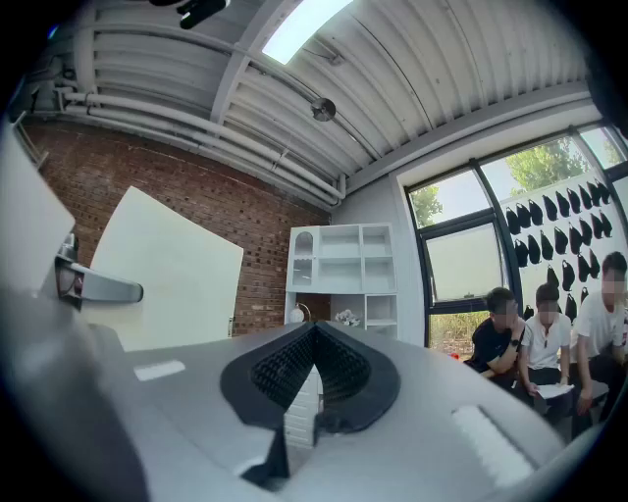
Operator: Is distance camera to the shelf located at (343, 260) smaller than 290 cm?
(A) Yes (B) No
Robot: (A)
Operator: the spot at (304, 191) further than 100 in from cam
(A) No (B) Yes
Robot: (A)
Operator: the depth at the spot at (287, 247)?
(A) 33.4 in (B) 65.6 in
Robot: (B)
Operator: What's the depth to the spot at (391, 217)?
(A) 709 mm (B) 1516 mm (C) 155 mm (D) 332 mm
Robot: (B)
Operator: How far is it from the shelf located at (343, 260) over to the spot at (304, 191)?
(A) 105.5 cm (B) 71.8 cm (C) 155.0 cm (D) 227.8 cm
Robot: (A)
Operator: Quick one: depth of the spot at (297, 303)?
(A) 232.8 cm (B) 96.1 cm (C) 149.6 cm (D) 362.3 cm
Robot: (C)
